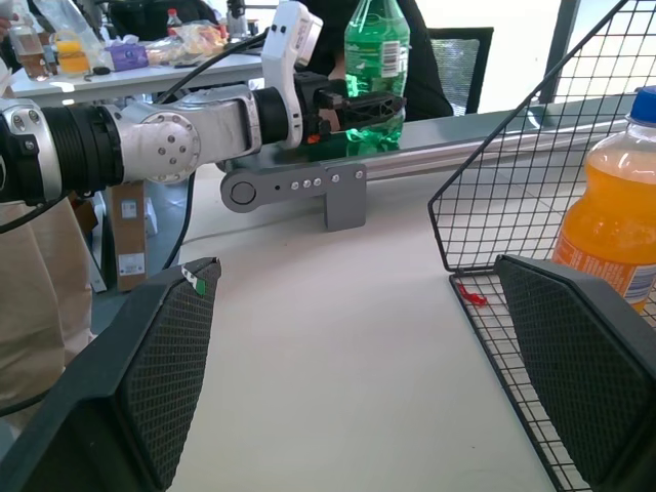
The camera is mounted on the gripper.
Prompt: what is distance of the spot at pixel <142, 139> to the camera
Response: 298 mm

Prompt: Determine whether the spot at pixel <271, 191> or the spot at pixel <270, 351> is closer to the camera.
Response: The spot at pixel <270, 351>

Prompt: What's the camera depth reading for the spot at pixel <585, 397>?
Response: 69 mm

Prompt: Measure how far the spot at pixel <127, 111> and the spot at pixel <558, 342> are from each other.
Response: 323 mm

